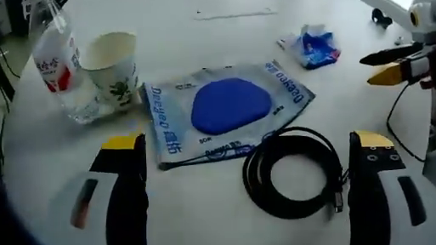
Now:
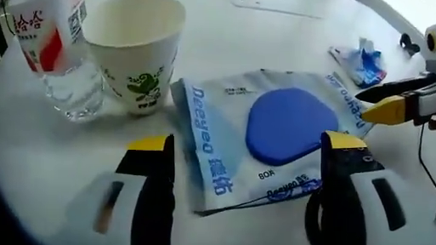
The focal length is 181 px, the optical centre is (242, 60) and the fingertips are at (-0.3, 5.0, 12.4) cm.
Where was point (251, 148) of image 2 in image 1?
[195, 123]
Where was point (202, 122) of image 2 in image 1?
[160, 109]
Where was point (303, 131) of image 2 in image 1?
[236, 109]
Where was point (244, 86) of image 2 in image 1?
[189, 82]
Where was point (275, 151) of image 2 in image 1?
[214, 125]
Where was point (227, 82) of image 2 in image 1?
[177, 81]
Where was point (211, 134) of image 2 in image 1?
[167, 116]
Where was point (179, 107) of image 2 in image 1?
[144, 101]
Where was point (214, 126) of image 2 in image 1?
[169, 111]
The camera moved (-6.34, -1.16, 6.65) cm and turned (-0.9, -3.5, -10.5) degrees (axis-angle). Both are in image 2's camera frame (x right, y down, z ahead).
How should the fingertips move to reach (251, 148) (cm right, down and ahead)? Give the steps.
Same point in image 1: (195, 123)
Lens distortion: too large to triangulate
Depth ≈ 13.3 cm
Right of the camera ≈ 0.8 cm
Down from the camera ≈ 7.1 cm
From the fingertips = (right, down, depth) - fingertips = (0.8, 7.1, 13.3) - (-0.3, 5.0, 12.4) = (1.1, 2.1, 0.9) cm
If I closed now, would that point be between the fingertips? no
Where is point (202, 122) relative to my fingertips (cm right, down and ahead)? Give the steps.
Same point in image 1: (160, 109)
Lens distortion: too large to triangulate
Depth ≈ 13.1 cm
Right of the camera ≈ -3.0 cm
Down from the camera ≈ 4.8 cm
From the fingertips = (right, down, depth) - fingertips = (-3.0, 4.8, 13.1) - (-0.3, 5.0, 12.4) = (-2.7, -0.2, 0.7) cm
If I closed now, would that point be between the fingertips? maybe
